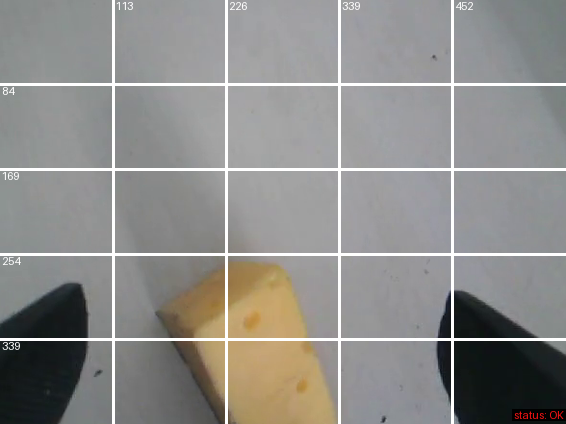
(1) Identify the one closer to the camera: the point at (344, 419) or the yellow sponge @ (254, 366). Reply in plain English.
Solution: The yellow sponge @ (254, 366) is closer to the camera.
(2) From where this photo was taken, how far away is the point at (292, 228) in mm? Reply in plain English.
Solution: Looks like 192 mm.
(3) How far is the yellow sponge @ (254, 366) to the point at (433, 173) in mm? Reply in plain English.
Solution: 133 mm or so.
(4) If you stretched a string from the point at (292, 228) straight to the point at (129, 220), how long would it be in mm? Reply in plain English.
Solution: I get 63 mm.
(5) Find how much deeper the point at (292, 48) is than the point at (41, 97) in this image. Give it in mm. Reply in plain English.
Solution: Roughly 45 mm.
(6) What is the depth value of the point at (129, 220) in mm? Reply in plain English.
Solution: It's roughly 176 mm from the lens.
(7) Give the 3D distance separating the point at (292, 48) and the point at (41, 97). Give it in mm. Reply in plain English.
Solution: That's roughly 115 mm.
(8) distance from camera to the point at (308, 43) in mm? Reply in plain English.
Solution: 234 mm from the camera.
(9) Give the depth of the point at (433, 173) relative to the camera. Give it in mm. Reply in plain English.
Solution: It's 220 mm away.
